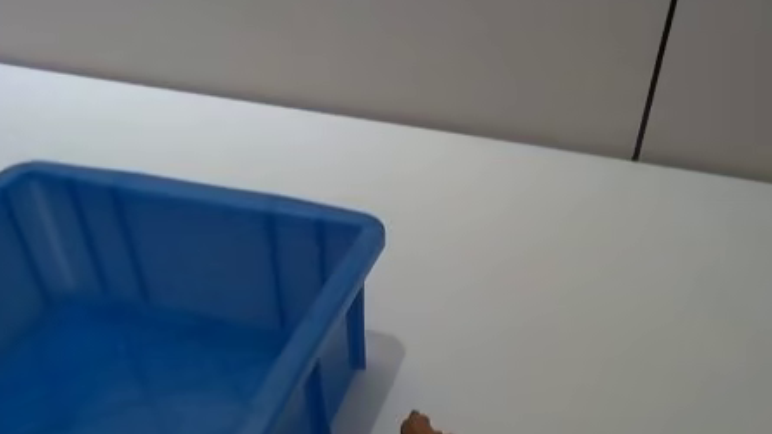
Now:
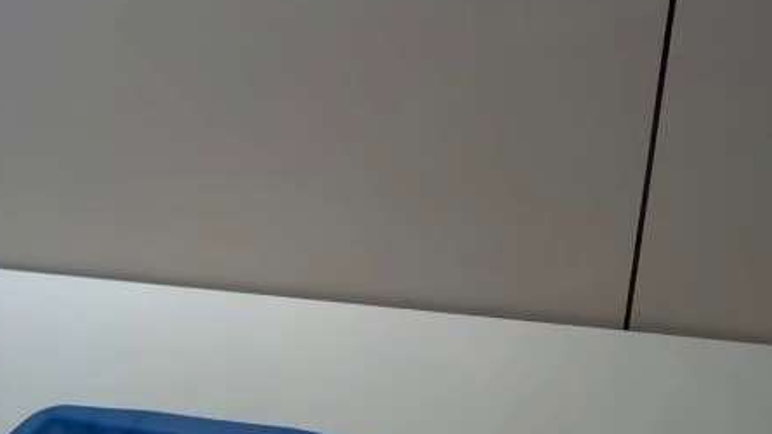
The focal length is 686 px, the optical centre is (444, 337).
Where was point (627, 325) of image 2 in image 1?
[636, 155]
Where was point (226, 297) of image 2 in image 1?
[217, 101]
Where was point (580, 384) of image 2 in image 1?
[582, 207]
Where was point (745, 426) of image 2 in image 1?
[745, 256]
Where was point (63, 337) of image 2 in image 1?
[43, 127]
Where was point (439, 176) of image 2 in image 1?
out of view
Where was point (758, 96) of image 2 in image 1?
out of view
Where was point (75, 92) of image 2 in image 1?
out of view
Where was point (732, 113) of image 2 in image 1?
out of view
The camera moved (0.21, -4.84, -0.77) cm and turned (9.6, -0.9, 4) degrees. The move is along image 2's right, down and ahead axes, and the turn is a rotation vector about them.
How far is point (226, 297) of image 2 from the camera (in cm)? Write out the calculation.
Same point in image 1: (217, 101)
Lens distortion: small
Corrected for the turn = (217, 101) rotated by (-9.6, 0.9, -4) degrees = (226, 239)
Parallax in y = 239 - 297 = -58 px
Pixels from centre = 239 - 337 = -98 px
Depth = (focal length * move down - pixels from centre * move ahead) / parallax = (686 * (-4.84) - (-98) * (-0.77)) / (-58) = (-3320.24 - 75.46) / (-58) = -3395.7 / (-58) = 58.5 cm
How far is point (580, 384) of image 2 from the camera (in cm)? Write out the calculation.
Same point in image 1: (582, 207)
Lens distortion: small
Corrected for the turn = (582, 207) rotated by (-9.6, 0.9, -4) degrees = (585, 314)
Parallax in y = 314 - 384 = -70 px
Pixels from centre = 314 - 337 = -23 px
Depth = (focal length * move down - pixels from centre * move ahead) / parallax = (686 * (-4.84) - (-23) * (-0.77)) / (-70) = (-3320.24 - 17.71) / (-70) = -3337.95 / (-70) = 47.7 cm
